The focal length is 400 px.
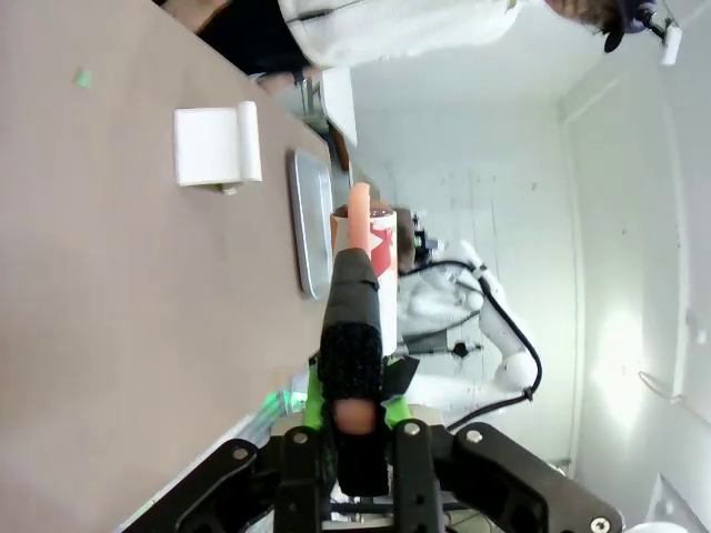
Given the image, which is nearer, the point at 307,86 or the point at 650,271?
the point at 307,86

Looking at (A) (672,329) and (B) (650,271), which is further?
(B) (650,271)

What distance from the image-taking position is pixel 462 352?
9.010ft

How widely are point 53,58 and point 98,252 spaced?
7.90 inches

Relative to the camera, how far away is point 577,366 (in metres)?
3.877

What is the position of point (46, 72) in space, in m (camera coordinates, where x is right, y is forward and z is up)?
(-0.287, 0.243, 0.194)

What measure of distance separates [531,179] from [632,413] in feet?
8.166

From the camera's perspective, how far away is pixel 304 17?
2.100 ft

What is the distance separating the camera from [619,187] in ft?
8.609

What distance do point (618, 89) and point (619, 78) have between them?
0.093 metres

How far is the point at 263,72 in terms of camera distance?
2.714 feet

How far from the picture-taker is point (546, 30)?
228.0cm

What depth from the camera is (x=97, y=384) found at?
31.7cm

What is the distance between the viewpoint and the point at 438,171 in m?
3.949

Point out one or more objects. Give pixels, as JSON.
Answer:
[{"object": "white cylindrical container", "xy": [383, 248]}]

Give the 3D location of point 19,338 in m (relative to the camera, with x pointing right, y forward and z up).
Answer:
(-0.271, 0.233, -0.041)

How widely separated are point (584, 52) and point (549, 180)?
1523 millimetres

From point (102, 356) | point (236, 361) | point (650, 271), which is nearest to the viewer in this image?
point (102, 356)
